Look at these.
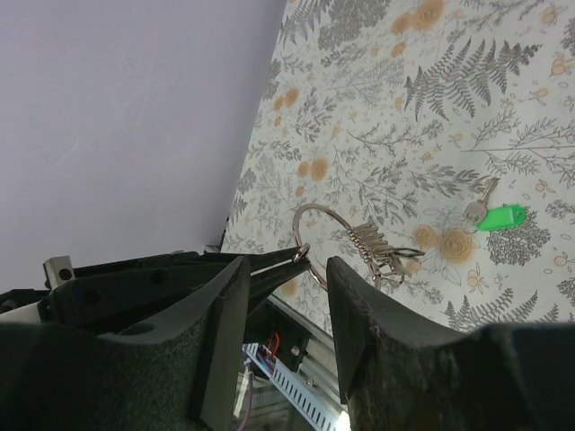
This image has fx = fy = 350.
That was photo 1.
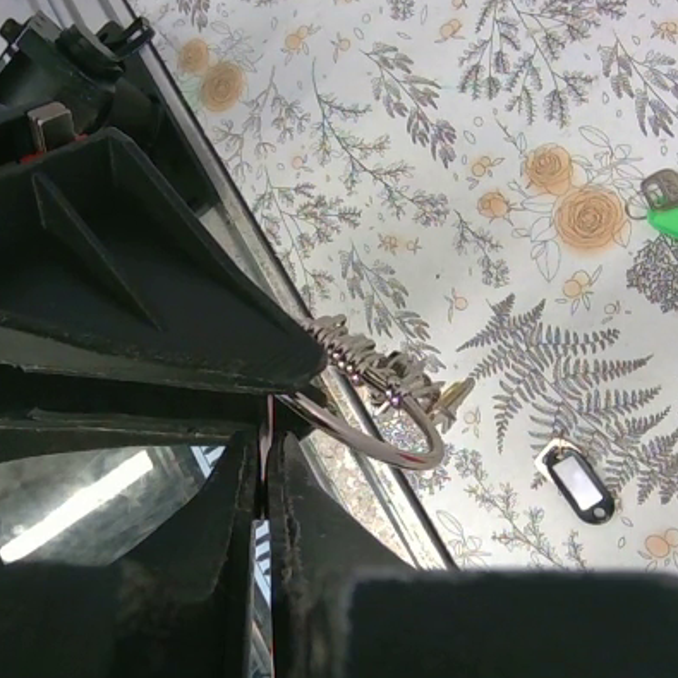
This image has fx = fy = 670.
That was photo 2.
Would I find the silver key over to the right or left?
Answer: right
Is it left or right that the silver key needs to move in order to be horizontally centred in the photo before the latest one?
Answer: left
